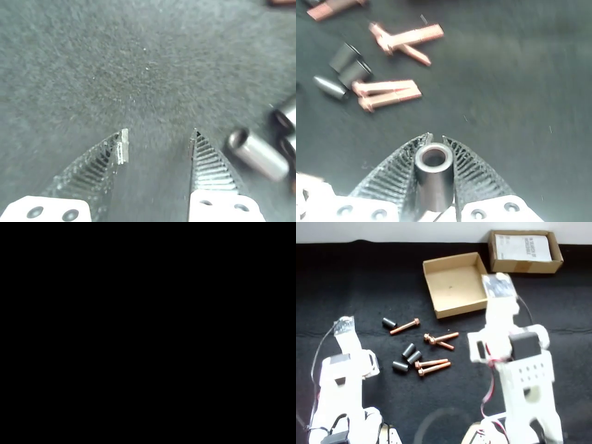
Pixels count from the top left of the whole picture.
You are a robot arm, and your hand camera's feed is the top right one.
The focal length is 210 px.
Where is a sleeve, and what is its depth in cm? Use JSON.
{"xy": [434, 178], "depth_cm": 10.0}
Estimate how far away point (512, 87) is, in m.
0.263
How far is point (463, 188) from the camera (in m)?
0.089
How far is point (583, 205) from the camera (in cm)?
26.5
